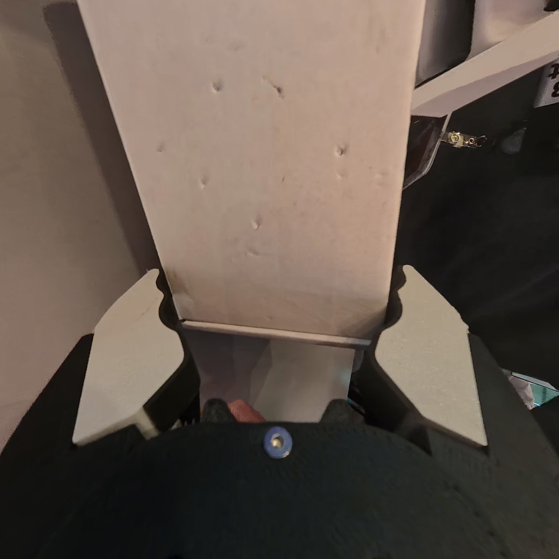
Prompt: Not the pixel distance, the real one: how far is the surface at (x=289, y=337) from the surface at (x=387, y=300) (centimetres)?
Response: about 4.5 cm

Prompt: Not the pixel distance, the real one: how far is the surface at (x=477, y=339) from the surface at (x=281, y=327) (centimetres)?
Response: about 7.2 cm

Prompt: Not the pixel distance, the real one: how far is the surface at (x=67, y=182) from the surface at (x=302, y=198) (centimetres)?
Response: about 10.6 cm

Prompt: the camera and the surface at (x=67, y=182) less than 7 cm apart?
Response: no

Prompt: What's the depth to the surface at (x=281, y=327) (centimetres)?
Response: about 11.0 cm

